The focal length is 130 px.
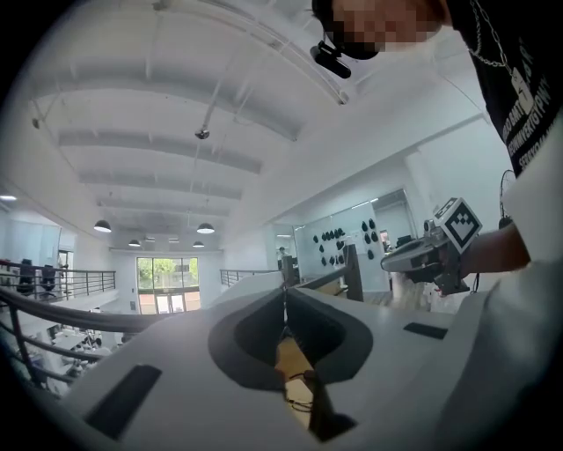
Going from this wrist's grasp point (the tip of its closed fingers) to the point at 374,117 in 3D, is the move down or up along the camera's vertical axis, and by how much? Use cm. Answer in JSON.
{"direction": "up", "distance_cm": 144.3}

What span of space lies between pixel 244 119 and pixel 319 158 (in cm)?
137.8

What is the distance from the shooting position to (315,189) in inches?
80.27

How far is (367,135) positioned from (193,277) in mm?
8061

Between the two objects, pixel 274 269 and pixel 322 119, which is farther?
pixel 274 269

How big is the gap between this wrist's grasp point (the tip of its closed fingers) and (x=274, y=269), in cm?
367.6

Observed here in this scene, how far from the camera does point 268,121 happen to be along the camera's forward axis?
2.000 m

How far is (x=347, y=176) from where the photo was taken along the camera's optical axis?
1.620 metres

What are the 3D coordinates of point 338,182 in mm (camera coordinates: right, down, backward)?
(783, -587, -1729)

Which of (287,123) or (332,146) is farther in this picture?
(287,123)

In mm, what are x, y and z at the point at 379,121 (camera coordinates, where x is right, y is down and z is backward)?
(1217, -1286, -1186)

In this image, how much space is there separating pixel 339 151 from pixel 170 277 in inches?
311.89

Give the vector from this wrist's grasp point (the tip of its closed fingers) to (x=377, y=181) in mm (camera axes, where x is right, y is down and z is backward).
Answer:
(1596, -773, -1782)

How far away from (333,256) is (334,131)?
3129mm

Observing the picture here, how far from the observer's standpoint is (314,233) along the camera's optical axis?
13.862 feet

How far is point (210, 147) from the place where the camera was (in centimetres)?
246.0

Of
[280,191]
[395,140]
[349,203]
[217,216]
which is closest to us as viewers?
[395,140]

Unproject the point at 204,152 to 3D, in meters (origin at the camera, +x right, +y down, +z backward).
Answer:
(-1.760, -1.633, -2.548)

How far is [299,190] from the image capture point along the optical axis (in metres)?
2.306

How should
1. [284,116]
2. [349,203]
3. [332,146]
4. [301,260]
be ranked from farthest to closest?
[301,260]
[349,203]
[284,116]
[332,146]

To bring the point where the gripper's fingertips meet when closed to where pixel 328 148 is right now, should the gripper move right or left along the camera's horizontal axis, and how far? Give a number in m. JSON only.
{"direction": "right", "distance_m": 0.709}

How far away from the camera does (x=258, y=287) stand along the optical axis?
84.12 inches

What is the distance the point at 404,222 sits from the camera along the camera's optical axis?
4612mm

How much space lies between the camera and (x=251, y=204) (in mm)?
3787

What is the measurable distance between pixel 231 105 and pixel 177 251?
6.152 meters

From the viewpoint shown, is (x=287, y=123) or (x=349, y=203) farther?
(x=349, y=203)

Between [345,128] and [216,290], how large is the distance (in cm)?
802.5
